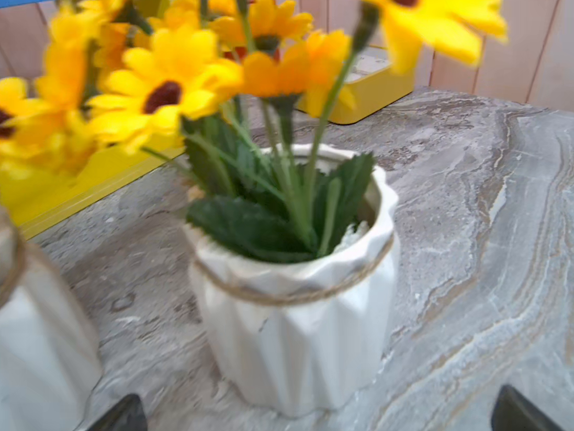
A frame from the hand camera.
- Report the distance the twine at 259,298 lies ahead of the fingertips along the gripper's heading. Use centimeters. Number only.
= 3.1
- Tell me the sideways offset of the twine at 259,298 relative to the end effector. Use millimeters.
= left 20
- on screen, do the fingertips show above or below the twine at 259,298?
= below
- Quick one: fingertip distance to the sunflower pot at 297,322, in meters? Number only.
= 0.030
